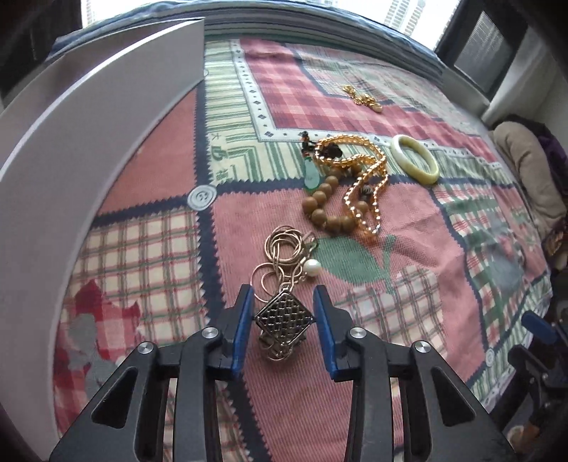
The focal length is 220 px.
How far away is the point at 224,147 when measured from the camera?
0.603 ft

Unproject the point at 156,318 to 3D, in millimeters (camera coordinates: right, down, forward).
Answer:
(-79, 52, 114)

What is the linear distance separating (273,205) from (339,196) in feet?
0.190

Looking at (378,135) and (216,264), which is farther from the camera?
(378,135)

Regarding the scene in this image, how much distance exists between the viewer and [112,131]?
0.123 metres

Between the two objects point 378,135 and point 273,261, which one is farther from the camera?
point 378,135

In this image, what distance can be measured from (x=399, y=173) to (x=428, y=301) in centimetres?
14.0

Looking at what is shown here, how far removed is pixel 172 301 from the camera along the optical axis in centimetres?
12.2

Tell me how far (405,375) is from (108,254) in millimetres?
190

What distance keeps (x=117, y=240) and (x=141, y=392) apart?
12.7 cm

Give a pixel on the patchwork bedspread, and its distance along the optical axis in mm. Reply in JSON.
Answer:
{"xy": [408, 270], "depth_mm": 162}

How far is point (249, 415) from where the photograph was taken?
0.098 meters

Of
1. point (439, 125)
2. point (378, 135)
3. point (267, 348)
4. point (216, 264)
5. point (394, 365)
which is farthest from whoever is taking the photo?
point (439, 125)

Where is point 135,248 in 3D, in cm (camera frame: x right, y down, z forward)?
(-10.5, 0.9, 13.1)

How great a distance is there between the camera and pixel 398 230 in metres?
0.177

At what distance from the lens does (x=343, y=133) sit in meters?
0.227

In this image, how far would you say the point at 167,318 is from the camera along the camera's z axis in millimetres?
116

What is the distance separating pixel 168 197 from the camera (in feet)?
0.502

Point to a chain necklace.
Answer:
(280,256)
